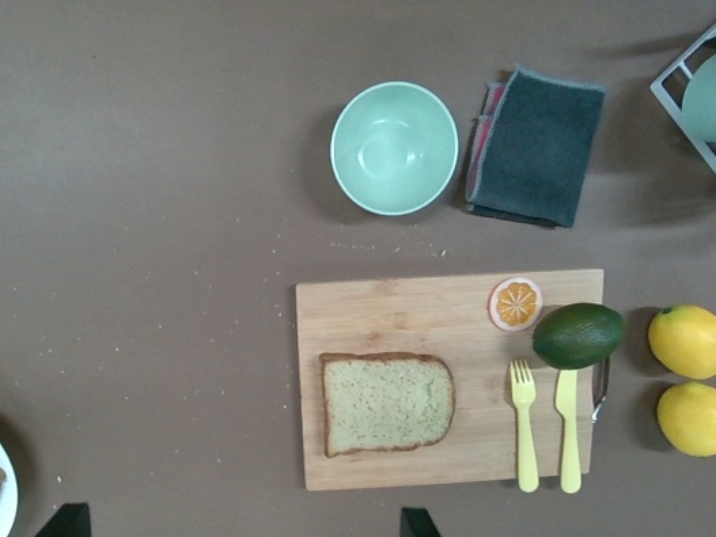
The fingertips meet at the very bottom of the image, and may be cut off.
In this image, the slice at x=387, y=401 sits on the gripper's right.
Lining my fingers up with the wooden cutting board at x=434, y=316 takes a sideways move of seventeen centimetres to the right.
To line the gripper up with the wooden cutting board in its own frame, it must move three centimetres up.
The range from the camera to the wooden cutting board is fifty-six centimetres.
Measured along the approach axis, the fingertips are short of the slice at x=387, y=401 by thirty-nine centimetres.
